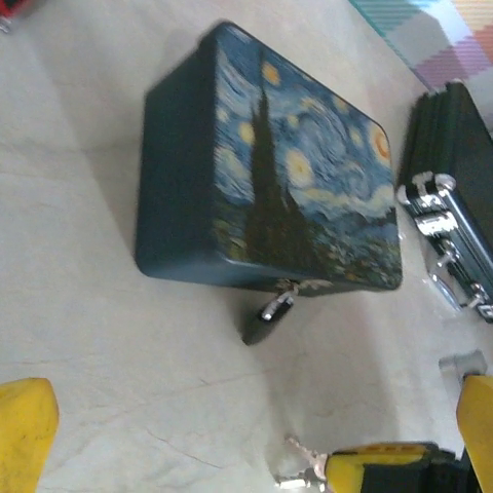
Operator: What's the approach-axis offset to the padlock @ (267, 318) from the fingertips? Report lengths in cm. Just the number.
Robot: 13.9
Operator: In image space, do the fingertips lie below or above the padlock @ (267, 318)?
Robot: below
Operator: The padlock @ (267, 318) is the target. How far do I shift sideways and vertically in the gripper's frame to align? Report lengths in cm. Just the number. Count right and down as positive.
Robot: 0.9, 7.8
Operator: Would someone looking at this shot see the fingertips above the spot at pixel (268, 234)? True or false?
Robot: false
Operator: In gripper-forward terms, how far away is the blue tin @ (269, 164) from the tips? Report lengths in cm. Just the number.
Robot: 13.8
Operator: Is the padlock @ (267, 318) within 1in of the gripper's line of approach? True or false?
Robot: false
